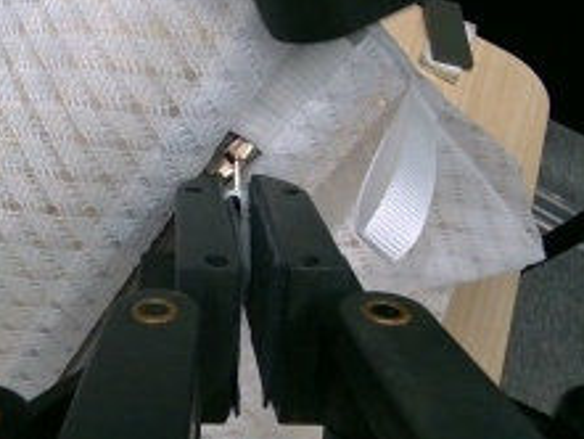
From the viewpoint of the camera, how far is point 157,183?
12.0 centimetres

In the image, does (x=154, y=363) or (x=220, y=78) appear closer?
(x=154, y=363)

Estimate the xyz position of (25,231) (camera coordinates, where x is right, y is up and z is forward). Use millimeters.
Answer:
(-59, -3, 120)

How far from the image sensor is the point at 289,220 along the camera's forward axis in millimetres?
94

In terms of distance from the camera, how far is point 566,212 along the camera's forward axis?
1.27 metres

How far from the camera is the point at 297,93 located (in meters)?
0.13

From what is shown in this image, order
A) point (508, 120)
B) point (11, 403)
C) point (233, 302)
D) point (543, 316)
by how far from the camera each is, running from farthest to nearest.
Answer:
point (543, 316) → point (508, 120) → point (233, 302) → point (11, 403)

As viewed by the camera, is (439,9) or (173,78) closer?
(173,78)

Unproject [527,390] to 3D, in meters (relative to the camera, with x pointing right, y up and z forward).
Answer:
(0.381, -0.282, 1.015)

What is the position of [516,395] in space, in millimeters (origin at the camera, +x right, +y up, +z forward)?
(360, -288, 1002)

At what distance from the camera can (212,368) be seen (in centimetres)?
8.2

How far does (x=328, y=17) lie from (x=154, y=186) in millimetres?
52

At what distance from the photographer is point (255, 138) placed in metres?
0.12

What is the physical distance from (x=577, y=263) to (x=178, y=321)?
1.27m

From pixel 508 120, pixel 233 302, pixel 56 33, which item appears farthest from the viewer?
pixel 508 120

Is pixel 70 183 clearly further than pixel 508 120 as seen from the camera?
No

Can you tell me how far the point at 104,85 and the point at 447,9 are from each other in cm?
24.3

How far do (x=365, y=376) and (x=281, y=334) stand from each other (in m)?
0.02

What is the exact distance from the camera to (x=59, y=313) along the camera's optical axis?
4.97 inches

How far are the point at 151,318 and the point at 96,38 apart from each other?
0.245 feet

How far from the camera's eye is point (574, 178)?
133.5cm

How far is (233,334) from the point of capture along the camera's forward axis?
83 mm

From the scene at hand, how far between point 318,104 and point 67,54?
0.185ft
